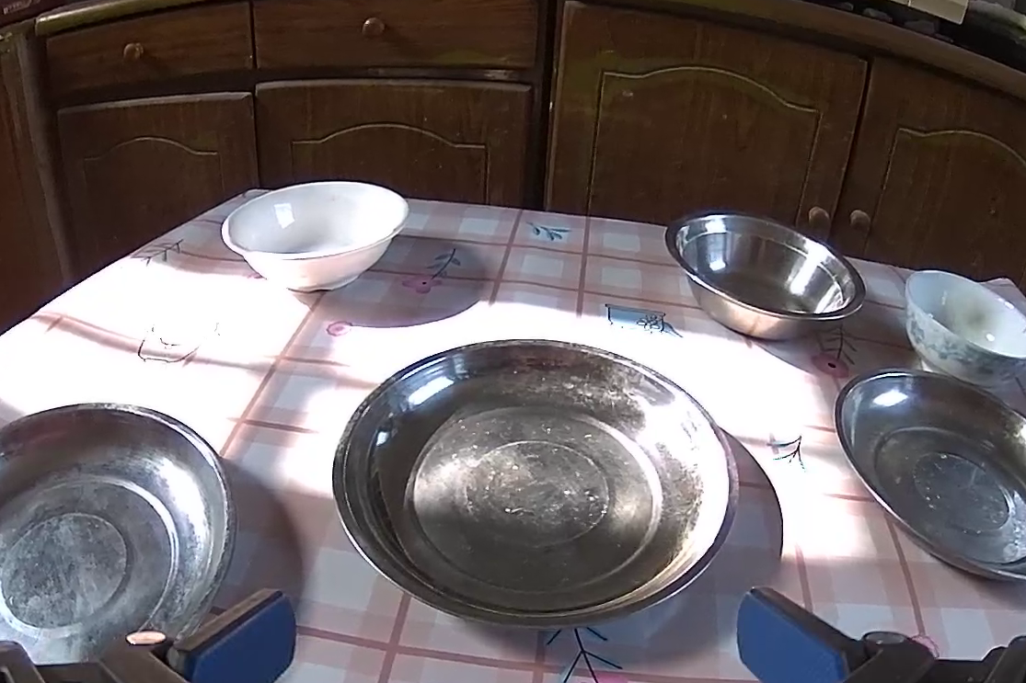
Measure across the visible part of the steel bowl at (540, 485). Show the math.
Real span ≈ 21.2 cm
Edges: (333, 484), (736, 484)
Apparent span = 736 - 333 = 403 px
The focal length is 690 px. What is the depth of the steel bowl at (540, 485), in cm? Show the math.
Depth = focal length * real span / apparent span = 690 * 21.2 / 403 = 36.3 cm
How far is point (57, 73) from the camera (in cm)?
76.1
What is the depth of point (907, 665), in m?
0.082
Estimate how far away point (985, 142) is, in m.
0.679
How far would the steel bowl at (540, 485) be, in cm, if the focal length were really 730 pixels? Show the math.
Depth = focal length * real span / apparent span = 730 * 21.2 / 403 = 38.4 cm
